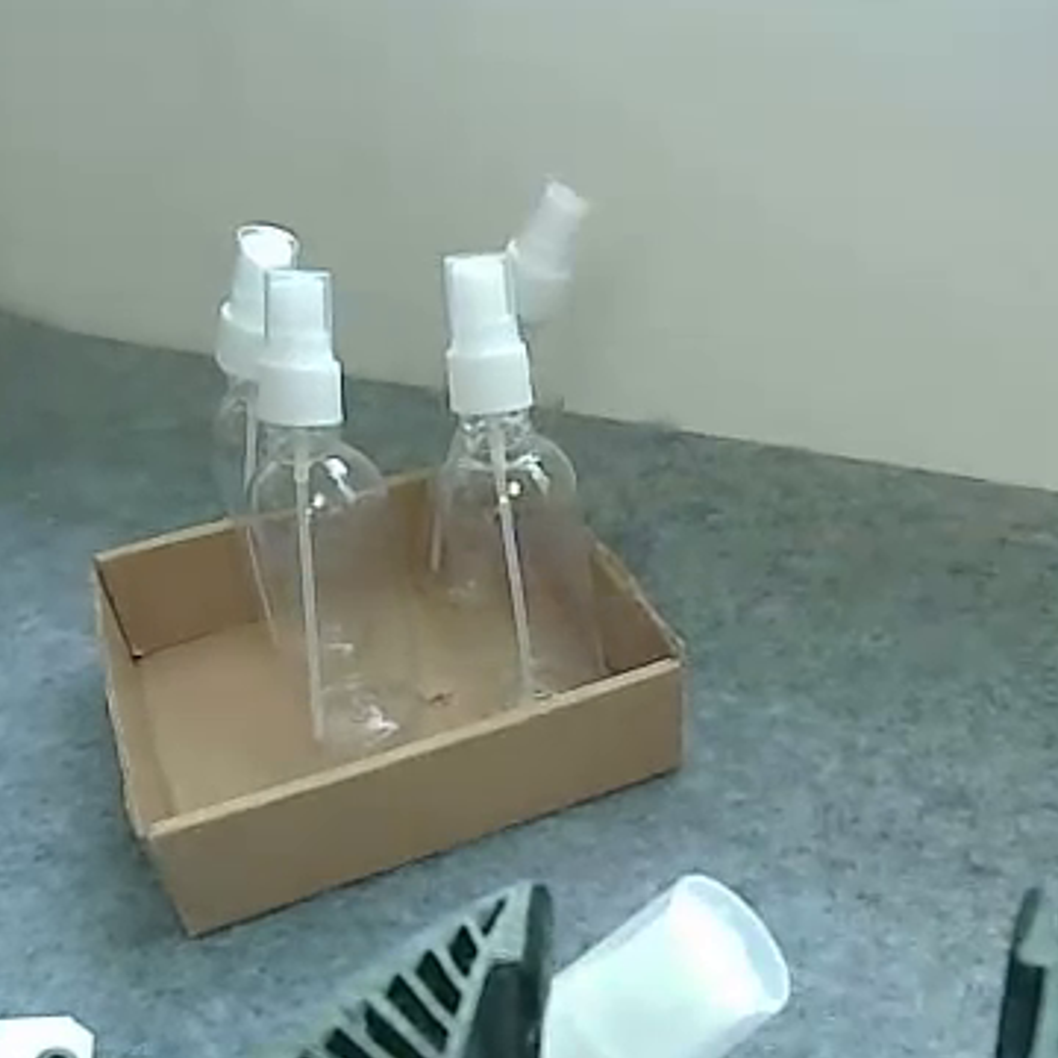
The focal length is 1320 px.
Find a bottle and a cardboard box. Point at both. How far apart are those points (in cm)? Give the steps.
Bottle: at (318, 521), depth ~ 37.9 cm
Cardboard box: at (248, 821), depth ~ 34.5 cm
Offset across the image ~ 8.2 cm
Depth offset = 37.9 - 34.5 = 3.4 cm
Distance = sqrt(offset across the image**2 + depth offset**2) = sqrt(8.2**2 + 3.4**2) = 8.9 cm
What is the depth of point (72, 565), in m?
0.523
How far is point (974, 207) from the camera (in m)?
0.468
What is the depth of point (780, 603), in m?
0.470
